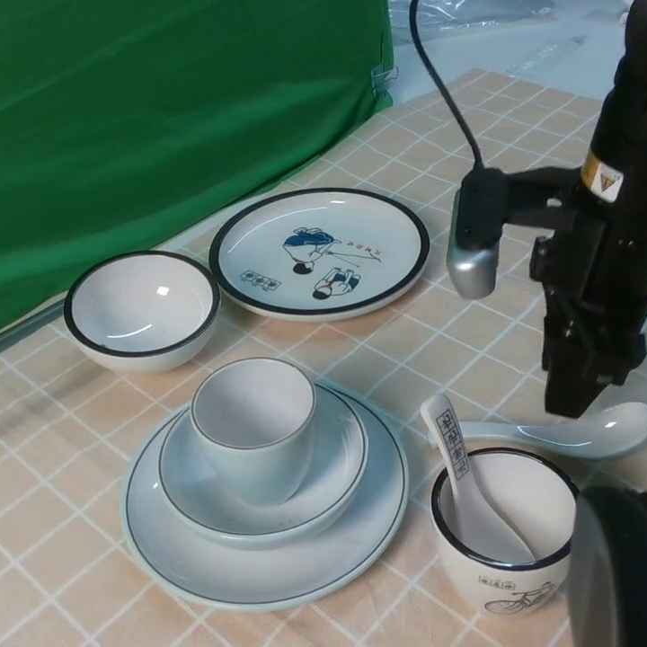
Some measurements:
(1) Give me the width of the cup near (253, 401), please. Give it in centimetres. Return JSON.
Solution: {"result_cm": 6.7}
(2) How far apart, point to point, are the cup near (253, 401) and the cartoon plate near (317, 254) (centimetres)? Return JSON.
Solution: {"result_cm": 24.9}
